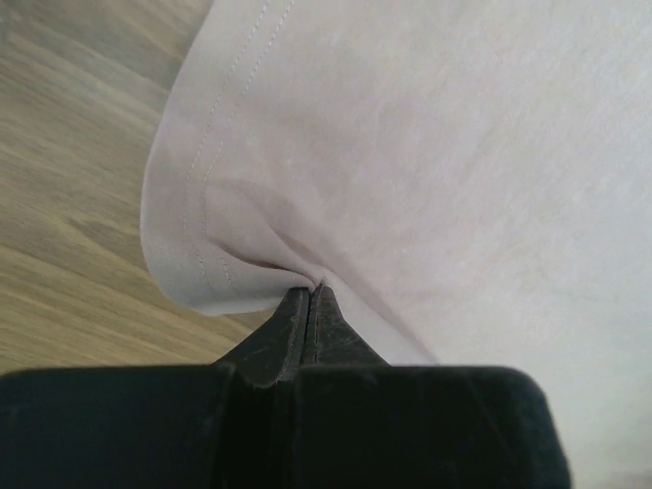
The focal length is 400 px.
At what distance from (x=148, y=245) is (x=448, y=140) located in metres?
0.13

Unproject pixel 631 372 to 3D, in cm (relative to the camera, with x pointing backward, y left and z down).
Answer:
(-24.3, -18.6, 7.5)

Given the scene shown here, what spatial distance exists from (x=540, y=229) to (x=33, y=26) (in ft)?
0.70

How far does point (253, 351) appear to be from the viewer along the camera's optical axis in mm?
85

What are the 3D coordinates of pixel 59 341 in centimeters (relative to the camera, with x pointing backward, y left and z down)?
(-18.3, 12.5, 4.3)

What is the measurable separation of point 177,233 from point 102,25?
7.6 centimetres

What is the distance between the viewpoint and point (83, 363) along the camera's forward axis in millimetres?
190

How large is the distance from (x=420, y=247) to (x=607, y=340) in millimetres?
138

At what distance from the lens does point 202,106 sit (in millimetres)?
144

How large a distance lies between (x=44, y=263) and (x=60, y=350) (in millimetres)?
47

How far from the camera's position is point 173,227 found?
16.1 centimetres

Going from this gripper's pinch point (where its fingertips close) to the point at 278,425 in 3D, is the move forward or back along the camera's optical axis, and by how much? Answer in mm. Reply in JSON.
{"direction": "back", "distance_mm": 97}

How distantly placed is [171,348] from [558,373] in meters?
0.22

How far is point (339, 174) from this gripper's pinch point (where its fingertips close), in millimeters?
50

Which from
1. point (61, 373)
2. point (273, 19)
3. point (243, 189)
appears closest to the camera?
point (61, 373)

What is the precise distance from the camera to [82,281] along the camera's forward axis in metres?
0.17

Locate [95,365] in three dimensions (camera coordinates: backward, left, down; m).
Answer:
(-0.192, 0.113, 0.056)

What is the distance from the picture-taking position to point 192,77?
0.455 ft

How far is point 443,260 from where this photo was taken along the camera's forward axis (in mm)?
187

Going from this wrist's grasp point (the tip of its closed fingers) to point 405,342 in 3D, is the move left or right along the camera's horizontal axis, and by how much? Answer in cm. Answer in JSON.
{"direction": "right", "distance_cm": 4.6}

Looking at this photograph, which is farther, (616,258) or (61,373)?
(616,258)

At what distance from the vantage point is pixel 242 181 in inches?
6.18

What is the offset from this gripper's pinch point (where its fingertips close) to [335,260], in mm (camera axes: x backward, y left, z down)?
(-30, -9, -12)

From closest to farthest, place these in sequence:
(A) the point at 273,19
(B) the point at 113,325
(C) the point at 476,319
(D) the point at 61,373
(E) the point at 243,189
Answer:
(D) the point at 61,373
(A) the point at 273,19
(E) the point at 243,189
(B) the point at 113,325
(C) the point at 476,319

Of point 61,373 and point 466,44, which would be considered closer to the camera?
point 61,373

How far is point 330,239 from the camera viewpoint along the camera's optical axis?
0.573 feet

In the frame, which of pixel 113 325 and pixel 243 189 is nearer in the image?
pixel 243 189
